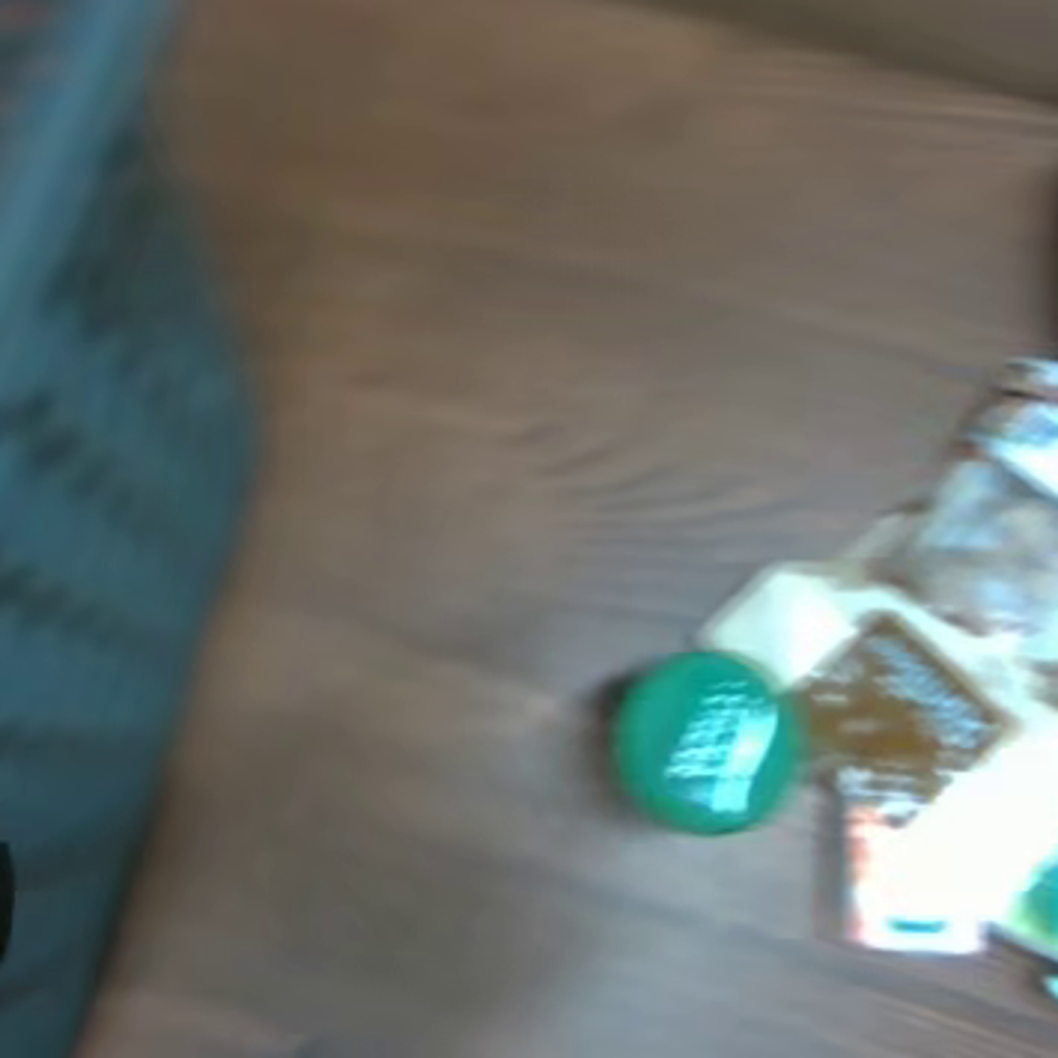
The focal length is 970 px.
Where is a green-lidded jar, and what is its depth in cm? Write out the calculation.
Position in the image: (707, 716)
Edge pixels: (615, 743), (803, 743)
Apparent size = 803 − 615 = 188 px
Actual size ≈ 6.6 cm
Distance = focal length × actual size / apparent size = 970 × 6.6 / 188 = 34.1 cm
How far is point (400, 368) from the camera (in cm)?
47.2
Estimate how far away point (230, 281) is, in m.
0.48
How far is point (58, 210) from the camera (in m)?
0.18
